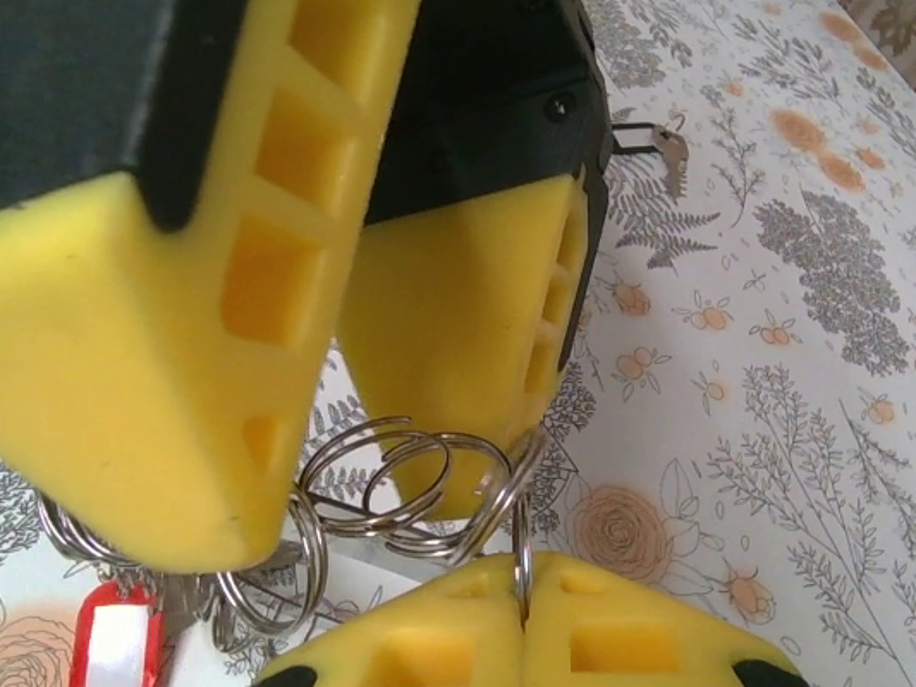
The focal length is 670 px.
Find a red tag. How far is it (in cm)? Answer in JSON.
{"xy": [117, 644], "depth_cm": 19.4}
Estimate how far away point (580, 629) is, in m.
0.07
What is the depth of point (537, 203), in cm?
11.5
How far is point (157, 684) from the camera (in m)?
0.19
